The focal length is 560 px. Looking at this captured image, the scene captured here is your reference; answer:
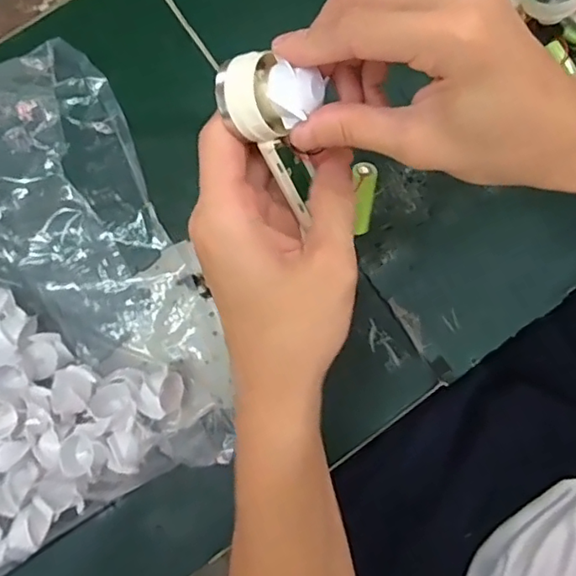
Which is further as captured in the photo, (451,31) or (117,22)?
(117,22)

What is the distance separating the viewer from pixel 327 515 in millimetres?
300

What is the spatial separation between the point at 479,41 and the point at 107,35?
0.33 metres

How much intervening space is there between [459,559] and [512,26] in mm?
405

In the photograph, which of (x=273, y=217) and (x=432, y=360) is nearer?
(x=273, y=217)

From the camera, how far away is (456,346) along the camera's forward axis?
0.38 meters

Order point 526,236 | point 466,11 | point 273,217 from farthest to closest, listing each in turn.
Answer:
1. point 526,236
2. point 273,217
3. point 466,11

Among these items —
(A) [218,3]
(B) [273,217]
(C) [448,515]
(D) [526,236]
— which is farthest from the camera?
(C) [448,515]

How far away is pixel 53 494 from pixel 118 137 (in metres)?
0.23

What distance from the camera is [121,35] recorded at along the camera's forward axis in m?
0.42

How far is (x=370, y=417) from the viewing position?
386mm

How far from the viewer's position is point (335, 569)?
12.28 inches

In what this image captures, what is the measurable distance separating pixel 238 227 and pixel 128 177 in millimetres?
202

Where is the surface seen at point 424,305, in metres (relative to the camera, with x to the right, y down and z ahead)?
(0.096, 0.009, 0.386)

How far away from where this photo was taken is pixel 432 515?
46.4 centimetres

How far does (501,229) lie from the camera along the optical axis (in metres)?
0.38

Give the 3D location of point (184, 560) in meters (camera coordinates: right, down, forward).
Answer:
(-0.060, 0.164, 0.396)

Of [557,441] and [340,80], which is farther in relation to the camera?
[557,441]

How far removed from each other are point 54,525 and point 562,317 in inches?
15.54

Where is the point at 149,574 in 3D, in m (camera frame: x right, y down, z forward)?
(-0.082, 0.173, 0.401)

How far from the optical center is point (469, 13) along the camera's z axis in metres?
0.18

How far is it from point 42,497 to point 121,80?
281mm

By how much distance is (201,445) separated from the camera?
358mm
